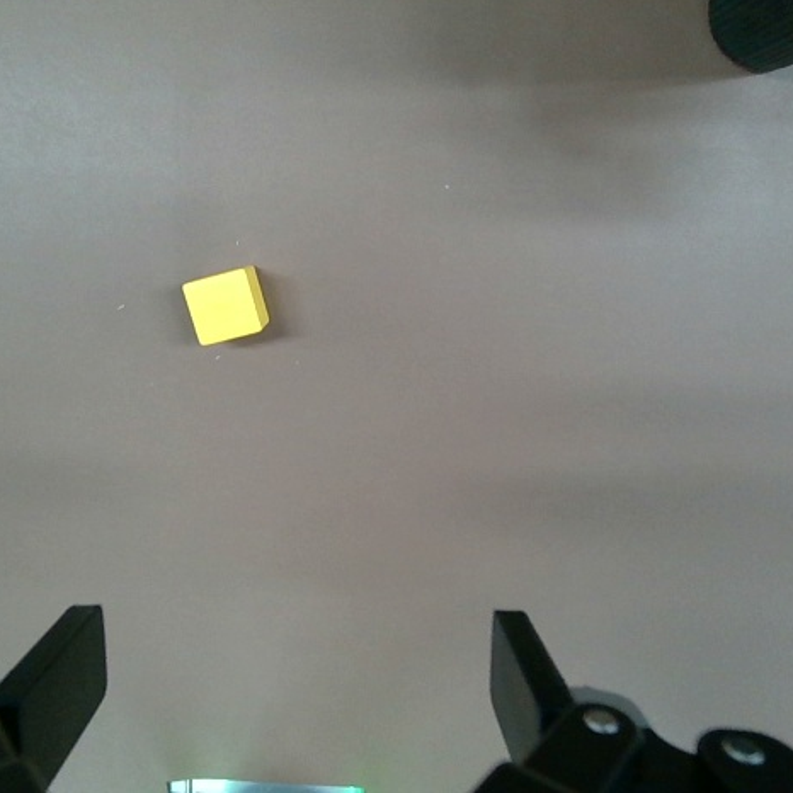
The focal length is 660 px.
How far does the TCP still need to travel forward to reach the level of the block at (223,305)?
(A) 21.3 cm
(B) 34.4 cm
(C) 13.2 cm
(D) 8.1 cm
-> B
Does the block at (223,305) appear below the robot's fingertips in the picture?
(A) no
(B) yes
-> A
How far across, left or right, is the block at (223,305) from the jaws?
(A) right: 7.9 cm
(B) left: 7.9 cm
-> B
